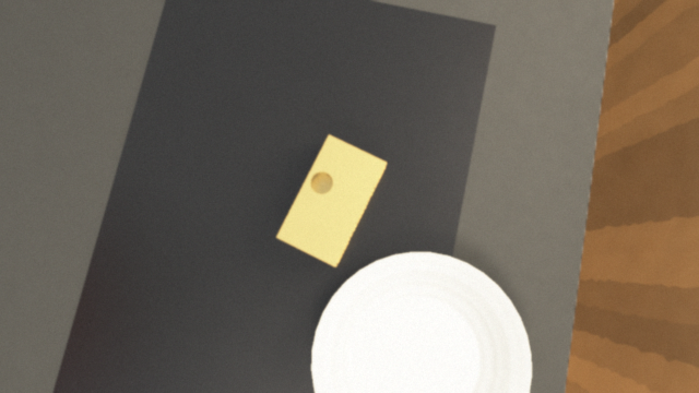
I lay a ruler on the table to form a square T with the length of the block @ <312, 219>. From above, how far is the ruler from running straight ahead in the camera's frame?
approximately 64°
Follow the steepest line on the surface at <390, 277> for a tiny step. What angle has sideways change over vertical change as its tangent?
approximately 64°
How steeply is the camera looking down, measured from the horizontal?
approximately 82°
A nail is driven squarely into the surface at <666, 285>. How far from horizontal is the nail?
approximately 0°
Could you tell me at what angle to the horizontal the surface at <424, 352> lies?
approximately 0°
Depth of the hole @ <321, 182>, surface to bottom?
approximately 2 cm
